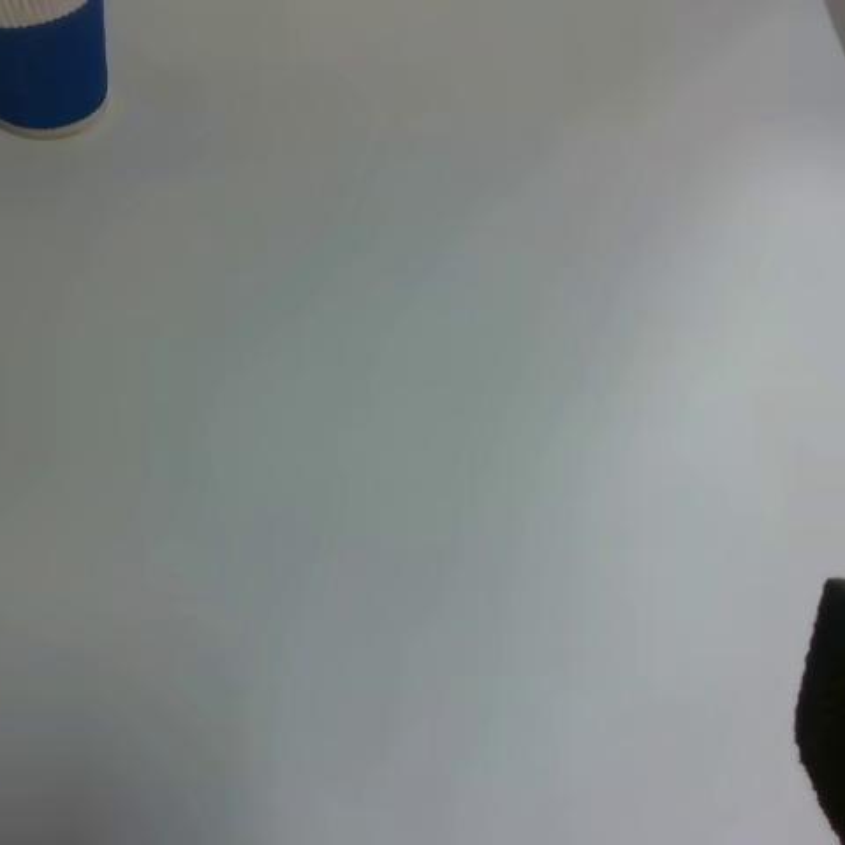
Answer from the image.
How far in the gripper's pointing direction does the paper cup at (x=34, y=51) lie beyond the fingertips?
[A] 28 inches
[B] 16 inches
[C] 9 inches
[D] 48 inches
B
Where do I need to move, side to side and up and down, to be pointing at the paper cup at (x=34, y=51)?
[A] left by 5 inches, then down by 2 inches
[B] right by 5 inches, then up by 2 inches
[C] left by 5 inches, then up by 2 inches
[D] right by 5 inches, then down by 2 inches
C
